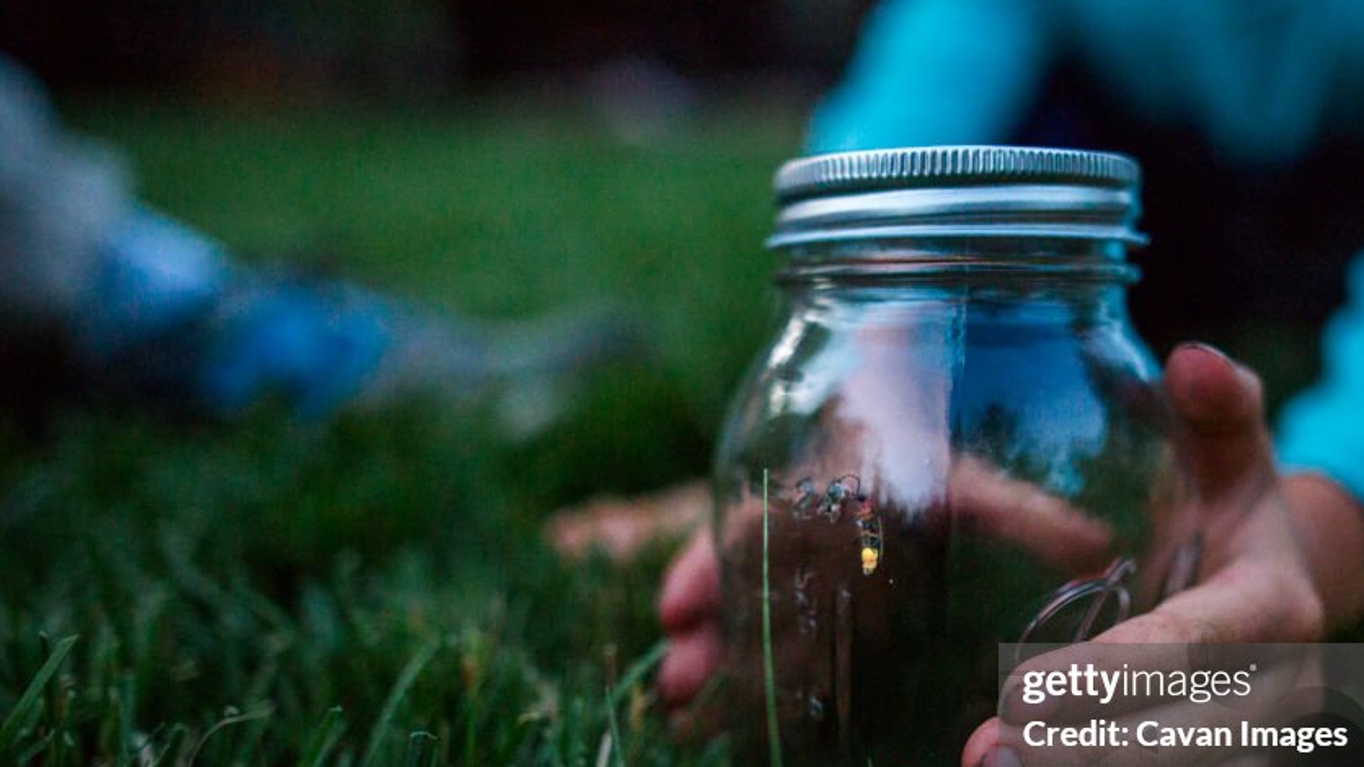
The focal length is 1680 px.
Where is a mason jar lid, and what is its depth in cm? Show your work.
Location: (958, 193)
Edges: (777, 196), (1134, 193)
Span in the image = √((1134 − 777)² + (196 − 193)²) = 357 px
Physical span ≈ 7.1 cm
Depth = focal length × physical span ÷ span in the image = 1680 × 7.1 ÷ 357 = 33.4 cm
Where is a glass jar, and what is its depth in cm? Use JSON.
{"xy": [935, 462], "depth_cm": 33.3}
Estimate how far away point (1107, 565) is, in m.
0.351
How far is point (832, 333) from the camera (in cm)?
36.0
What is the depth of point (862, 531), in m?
0.336
